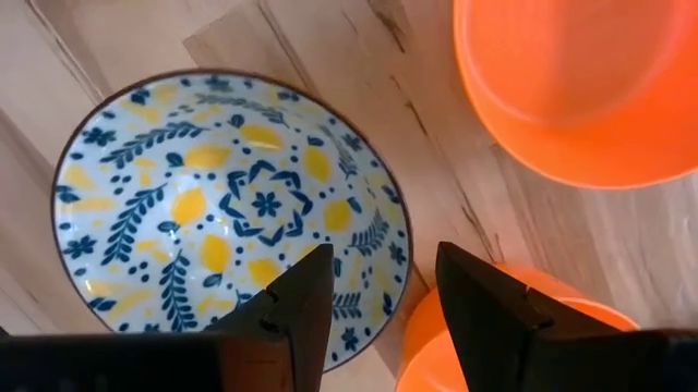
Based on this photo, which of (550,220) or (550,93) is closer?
(550,93)

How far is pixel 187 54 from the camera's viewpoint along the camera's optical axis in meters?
0.151

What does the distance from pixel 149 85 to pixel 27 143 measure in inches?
4.36

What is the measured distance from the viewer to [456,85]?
156 mm

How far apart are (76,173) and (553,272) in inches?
8.53

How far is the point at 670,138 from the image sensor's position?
133mm

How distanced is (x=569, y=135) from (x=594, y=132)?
1.0cm

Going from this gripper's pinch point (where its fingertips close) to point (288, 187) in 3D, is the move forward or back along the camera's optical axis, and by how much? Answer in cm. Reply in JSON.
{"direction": "forward", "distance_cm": 4.8}

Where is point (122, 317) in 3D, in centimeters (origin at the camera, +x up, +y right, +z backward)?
(-4.7, -9.2, -13.7)

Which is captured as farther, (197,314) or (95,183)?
(197,314)

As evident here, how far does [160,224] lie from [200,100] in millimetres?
64

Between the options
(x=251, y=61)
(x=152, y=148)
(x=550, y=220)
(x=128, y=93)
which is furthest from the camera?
(x=550, y=220)

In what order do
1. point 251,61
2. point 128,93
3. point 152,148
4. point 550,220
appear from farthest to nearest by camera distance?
point 550,220, point 251,61, point 152,148, point 128,93

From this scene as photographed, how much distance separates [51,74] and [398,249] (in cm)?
16.7

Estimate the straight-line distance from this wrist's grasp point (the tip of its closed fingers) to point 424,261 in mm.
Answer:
83

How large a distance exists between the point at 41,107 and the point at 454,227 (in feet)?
0.659

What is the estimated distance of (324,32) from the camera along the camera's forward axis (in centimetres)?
14.8

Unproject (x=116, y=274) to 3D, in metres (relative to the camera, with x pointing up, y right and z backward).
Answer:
(-0.030, -0.094, -0.136)

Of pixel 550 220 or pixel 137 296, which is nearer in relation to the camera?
pixel 137 296

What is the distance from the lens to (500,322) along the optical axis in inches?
2.67

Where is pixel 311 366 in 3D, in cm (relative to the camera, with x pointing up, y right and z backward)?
(-3.6, -1.0, -7.5)

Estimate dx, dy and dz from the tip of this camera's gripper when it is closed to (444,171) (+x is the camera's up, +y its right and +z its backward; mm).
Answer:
(31, 31, -61)

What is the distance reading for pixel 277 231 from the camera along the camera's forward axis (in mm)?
169

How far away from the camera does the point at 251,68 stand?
0.153m

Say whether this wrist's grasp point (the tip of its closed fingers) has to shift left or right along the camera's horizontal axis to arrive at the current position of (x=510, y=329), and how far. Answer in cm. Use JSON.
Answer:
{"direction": "right", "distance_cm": 1.7}

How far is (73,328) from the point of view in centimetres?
20.2

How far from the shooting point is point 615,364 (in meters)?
0.042
